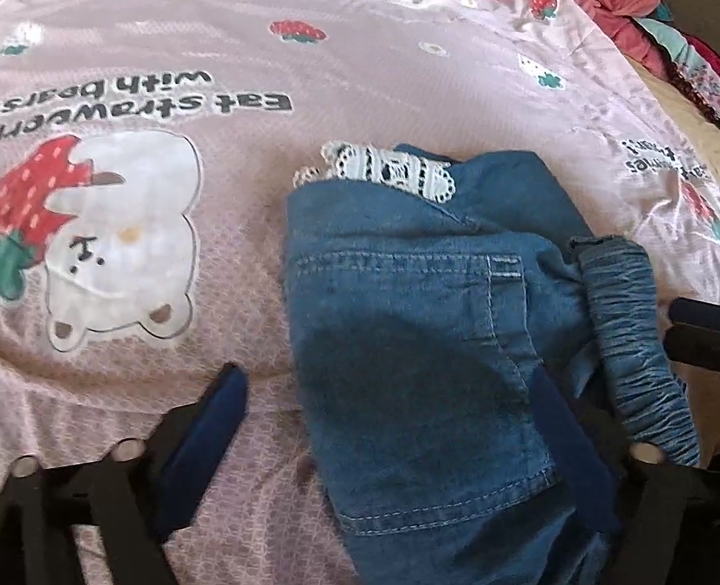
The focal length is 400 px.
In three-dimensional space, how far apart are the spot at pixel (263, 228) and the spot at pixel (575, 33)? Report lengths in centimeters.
63.0

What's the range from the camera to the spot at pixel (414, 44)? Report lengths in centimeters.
37.5

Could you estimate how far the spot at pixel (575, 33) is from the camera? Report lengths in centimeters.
49.0

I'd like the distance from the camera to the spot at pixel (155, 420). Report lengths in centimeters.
13.0

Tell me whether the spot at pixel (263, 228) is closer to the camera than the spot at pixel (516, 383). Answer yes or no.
no

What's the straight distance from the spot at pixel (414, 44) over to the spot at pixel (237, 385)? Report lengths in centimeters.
40.9

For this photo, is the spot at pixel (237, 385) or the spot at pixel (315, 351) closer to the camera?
spot at pixel (237, 385)

